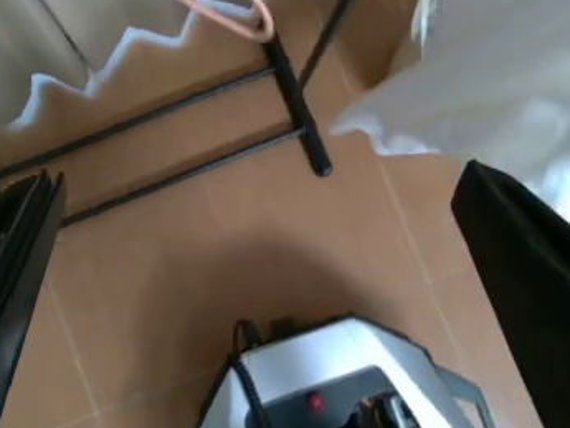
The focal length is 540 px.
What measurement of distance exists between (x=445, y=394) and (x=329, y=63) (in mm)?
786

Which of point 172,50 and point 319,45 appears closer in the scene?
point 319,45

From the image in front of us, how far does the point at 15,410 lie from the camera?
1175 mm

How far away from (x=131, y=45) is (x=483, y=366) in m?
1.126

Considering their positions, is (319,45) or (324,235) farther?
(324,235)

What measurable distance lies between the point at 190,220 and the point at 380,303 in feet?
1.584

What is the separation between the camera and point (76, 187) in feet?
4.047

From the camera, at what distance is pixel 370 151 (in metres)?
1.334

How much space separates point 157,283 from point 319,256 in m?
0.384

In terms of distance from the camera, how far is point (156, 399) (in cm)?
121.6

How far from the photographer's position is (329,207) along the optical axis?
130.9 cm

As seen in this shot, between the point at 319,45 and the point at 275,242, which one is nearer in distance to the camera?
the point at 319,45

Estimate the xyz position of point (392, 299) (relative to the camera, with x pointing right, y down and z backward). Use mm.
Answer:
(245, 199, -1302)

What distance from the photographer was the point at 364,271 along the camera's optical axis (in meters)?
1.302

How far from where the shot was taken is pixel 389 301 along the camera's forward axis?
130.0 cm

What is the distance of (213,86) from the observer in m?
1.294

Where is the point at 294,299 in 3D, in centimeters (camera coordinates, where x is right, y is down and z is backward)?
(1.9, 19.9, -127.6)

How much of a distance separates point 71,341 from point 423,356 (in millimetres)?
764

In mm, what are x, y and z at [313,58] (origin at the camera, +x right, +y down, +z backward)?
(50, -296, -1039)

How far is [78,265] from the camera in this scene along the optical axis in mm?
1224

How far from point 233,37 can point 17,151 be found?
0.593m
